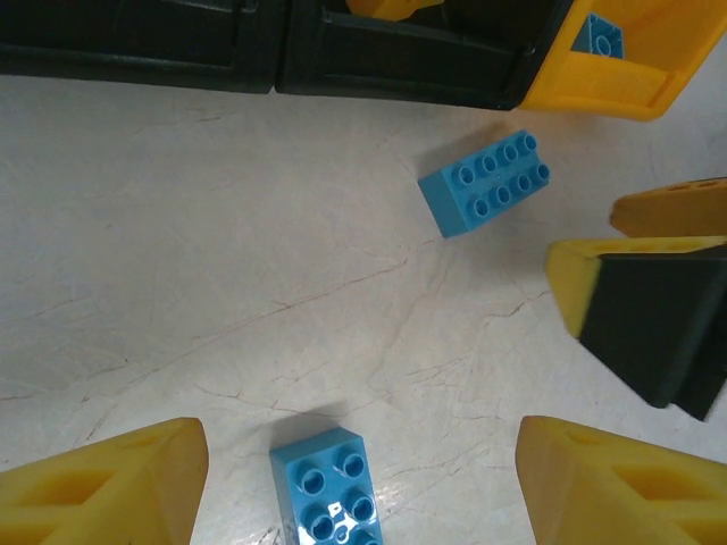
(1) Which direction, left or right, is a sideways-moving arm going if it passes over the long blue lego located at (599, 36) before the blue brick located at (473, 190)?
Solution: left
(2) If you crop this photo from the bottom edge upward, is the long blue lego located at (599, 36) the last of the two to be cut away, compared with the blue brick located at (473, 190)?
Solution: yes
(3) When handing tools across in bottom-to-top image order, which of the long blue lego located at (599, 36) or the blue brick located at (473, 190) passes over first?
Solution: the blue brick
(4) Seen from the camera, which direction should I sweep my arm to get from the blue brick located at (473, 190) over to the long blue lego located at (599, 36): right or left?
Solution: right
